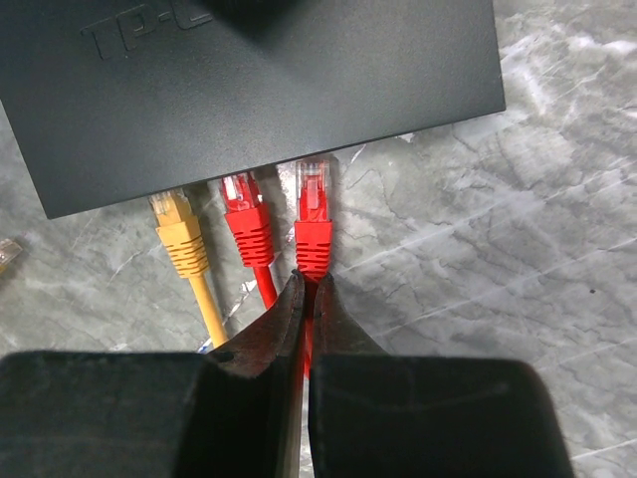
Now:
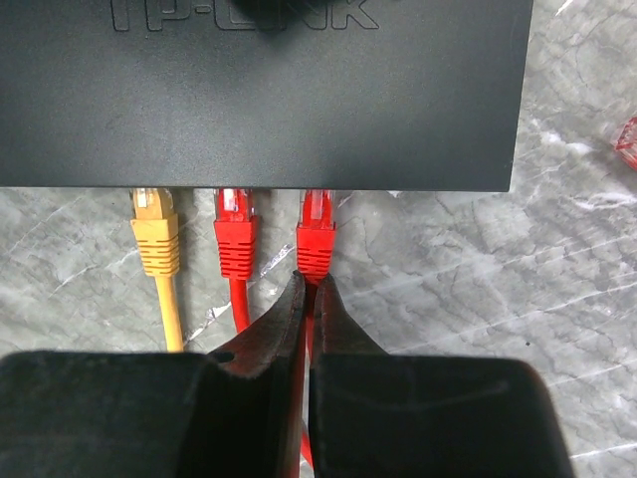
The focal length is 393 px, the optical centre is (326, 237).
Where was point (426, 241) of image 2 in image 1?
[450, 185]
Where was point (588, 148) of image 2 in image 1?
[633, 45]
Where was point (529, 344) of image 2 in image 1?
[593, 291]
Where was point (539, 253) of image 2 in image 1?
[589, 181]
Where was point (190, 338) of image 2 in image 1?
[229, 314]
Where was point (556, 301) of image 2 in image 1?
[621, 236]
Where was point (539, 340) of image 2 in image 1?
[607, 285]
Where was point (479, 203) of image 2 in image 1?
[505, 134]
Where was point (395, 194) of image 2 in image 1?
[408, 139]
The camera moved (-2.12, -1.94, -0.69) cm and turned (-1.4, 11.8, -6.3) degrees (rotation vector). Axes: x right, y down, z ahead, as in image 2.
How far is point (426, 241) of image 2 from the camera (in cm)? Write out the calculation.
In image 1: (450, 185)
Lens distortion: small
Without the rotation = (450, 185) rotated by (1.4, -11.8, 6.3) degrees = (371, 187)
Disparity in x = 371 - 426 = -55 px
Pixels from centre = 371 - 326 = 45 px
Depth = (focal length × move right - pixels from centre × move ahead) / disparity = (393 × (-2.12) - 45 × (-0.69)) / (-55) = (-833.16 - (-31.05)) / (-55) = -802.11 / (-55) = 14.6 cm
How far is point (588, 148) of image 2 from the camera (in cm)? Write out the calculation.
In image 1: (633, 45)
Lens distortion: small
Without the rotation = (633, 45) rotated by (1.4, -11.8, 6.3) degrees = (538, 85)
Disparity in y = 85 - 148 = -63 px
Pixels from centre = 85 - 237 = -152 px
Depth = (focal length × move down - pixels from centre × move ahead) / disparity = (393 × (-1.94) - (-152) × (-0.69)) / (-63) = (-762.42 - 104.88) / (-63) = -867.3 / (-63) = 13.8 cm
